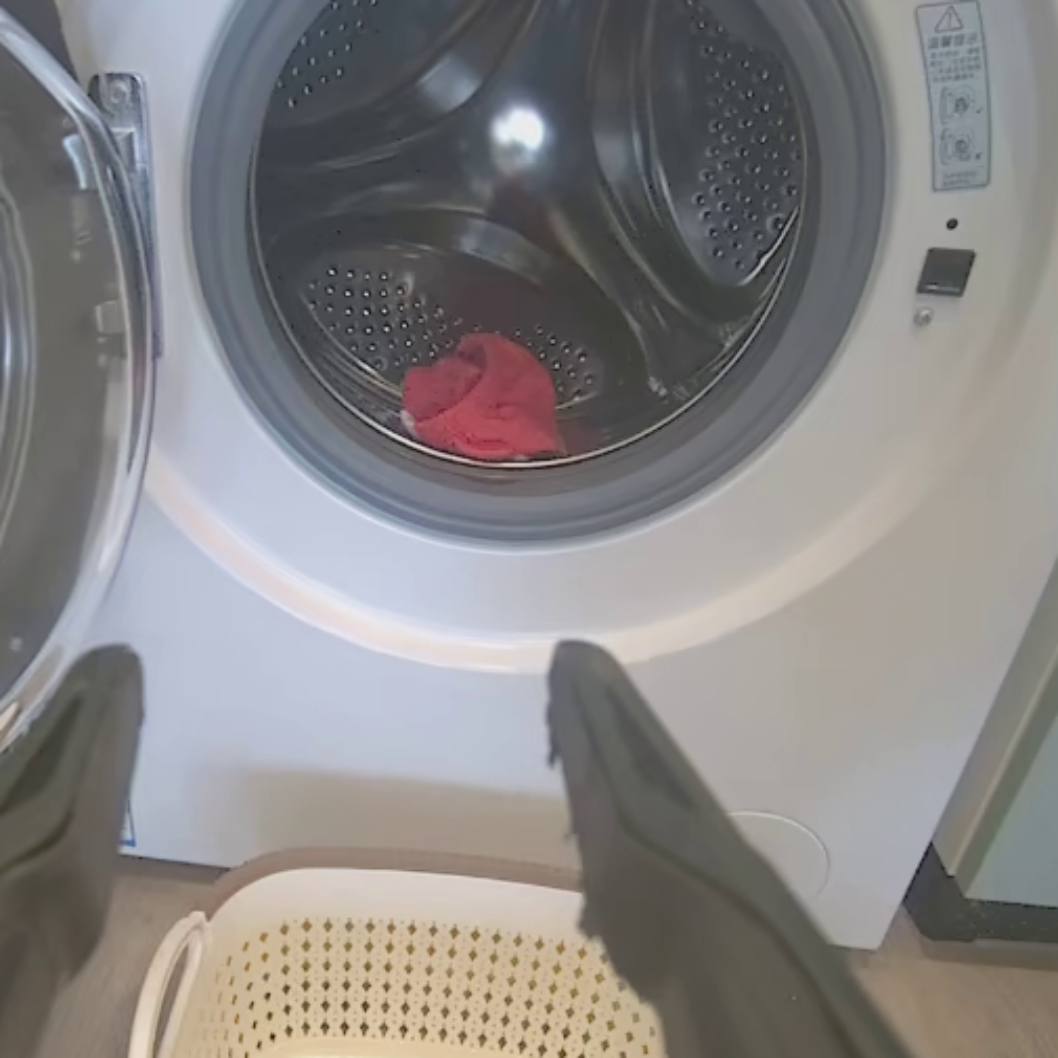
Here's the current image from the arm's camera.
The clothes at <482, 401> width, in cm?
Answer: Around 8.0 cm across.
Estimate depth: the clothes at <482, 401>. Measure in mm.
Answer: About 558 mm from the camera.
